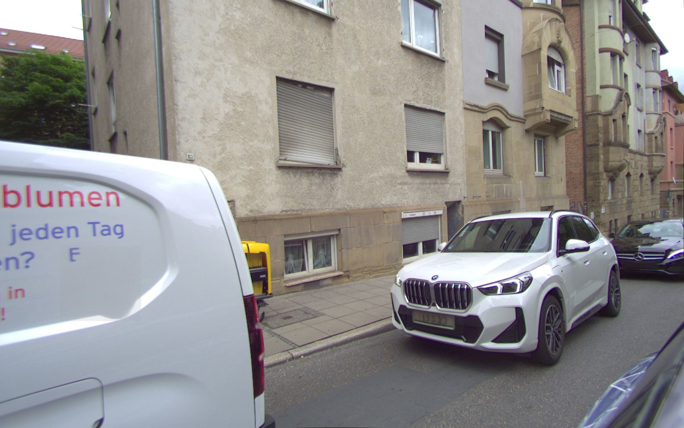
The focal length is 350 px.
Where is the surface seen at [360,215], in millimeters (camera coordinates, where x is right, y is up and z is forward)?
(537, -132, 8132)

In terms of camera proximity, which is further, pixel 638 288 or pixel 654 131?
pixel 654 131

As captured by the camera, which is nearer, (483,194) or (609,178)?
(483,194)

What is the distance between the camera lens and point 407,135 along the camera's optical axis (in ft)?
31.0

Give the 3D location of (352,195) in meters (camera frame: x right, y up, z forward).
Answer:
(0.35, 0.32, 8.14)

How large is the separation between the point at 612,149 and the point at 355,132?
19313 millimetres

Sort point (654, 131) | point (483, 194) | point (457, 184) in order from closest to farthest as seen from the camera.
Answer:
1. point (457, 184)
2. point (483, 194)
3. point (654, 131)

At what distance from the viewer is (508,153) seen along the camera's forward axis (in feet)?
43.4

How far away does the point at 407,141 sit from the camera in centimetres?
935

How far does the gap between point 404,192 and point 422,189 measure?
2.38 ft

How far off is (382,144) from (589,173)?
58.0ft

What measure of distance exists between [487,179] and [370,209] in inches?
226

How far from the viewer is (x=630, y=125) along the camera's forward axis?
21.3 m

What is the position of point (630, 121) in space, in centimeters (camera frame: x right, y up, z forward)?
(1770, 510, 2134)

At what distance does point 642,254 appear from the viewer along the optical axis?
8366 mm

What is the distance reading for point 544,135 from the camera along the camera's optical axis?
15532mm

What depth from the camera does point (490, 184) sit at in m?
12.1

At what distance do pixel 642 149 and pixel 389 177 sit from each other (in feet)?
88.2

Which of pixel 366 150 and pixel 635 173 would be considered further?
pixel 635 173

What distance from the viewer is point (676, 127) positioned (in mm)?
35998

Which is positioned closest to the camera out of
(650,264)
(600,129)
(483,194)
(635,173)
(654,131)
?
(650,264)

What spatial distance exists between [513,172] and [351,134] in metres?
8.12

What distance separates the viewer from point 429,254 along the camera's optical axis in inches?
196
